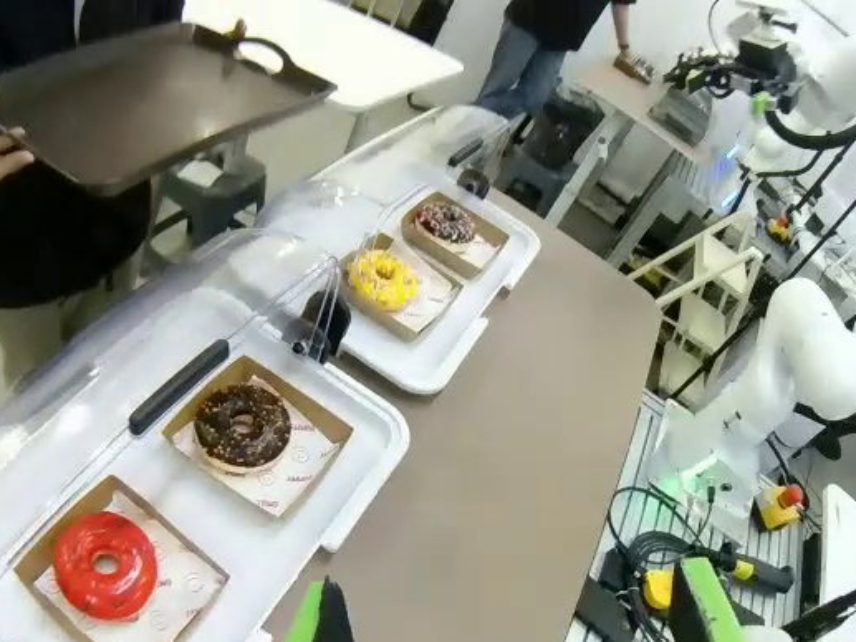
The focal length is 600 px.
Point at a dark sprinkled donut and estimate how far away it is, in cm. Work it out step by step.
Location: (444, 222)
Edge pixels: (421, 205), (472, 239)
Apparent size = √((472 - 421)² + (239 - 205)²) = 61 px
Actual size ≈ 9.3 cm
Distance from the camera = focal length × actual size / apparent size = 600 × 9.3 / 61 = 91.5 cm
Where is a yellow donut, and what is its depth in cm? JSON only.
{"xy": [383, 280], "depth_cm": 75.0}
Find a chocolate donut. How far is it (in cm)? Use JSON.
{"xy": [244, 426], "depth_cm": 55.1}
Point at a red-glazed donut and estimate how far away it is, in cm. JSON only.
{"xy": [103, 566], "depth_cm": 42.9}
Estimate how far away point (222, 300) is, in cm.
43.6
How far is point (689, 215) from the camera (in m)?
2.71
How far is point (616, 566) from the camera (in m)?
0.84
